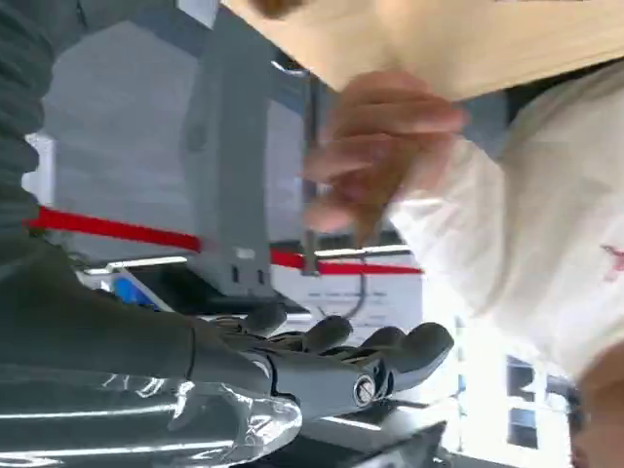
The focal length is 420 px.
Now find how far pixel (564, 144) is from pixel (217, 168). Measure in m.
0.859 m
Pixel (553, 219) or pixel (217, 168): which one is nearer the camera?
Pixel (553, 219)
What's the camera's distance to pixel (622, 147)? Measure in m.
0.532 m
Depth estimate for pixel (587, 205), please. Measure in m.
0.542 m
Guess how far pixel (563, 356) is from the lens. Measure in m.
0.585 m
